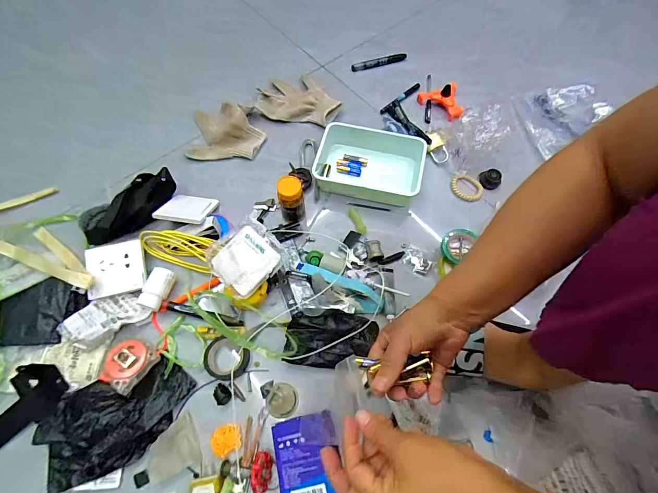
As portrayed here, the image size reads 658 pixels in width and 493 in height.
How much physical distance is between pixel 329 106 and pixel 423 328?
0.586 m

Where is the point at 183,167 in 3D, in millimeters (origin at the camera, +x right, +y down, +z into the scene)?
(-300, -163, 697)

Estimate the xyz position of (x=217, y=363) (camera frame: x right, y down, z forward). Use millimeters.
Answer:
(-174, 182, 524)

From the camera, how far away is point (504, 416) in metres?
0.469

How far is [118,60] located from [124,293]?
612 millimetres

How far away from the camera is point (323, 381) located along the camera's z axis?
52.6cm

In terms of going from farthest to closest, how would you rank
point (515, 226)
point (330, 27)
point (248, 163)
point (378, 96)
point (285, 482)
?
1. point (330, 27)
2. point (378, 96)
3. point (248, 163)
4. point (285, 482)
5. point (515, 226)

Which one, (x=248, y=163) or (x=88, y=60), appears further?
(x=88, y=60)

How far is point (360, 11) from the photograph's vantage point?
41.88 inches

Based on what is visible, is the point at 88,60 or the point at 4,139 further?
the point at 88,60

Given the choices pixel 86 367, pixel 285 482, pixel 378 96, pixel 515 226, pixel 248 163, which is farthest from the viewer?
pixel 378 96

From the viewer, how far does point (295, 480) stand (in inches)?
17.36

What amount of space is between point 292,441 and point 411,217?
1.425ft

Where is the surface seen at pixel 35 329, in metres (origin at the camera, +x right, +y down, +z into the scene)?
(-0.470, 0.133, 0.540)

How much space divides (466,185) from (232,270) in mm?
488

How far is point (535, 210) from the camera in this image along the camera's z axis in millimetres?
315

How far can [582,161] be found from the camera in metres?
0.299

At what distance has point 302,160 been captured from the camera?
0.700 metres

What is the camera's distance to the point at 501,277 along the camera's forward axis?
335 mm

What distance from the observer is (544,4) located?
1050mm

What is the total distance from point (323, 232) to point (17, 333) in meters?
0.519

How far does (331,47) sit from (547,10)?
0.690 m

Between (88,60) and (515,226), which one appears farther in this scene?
(88,60)
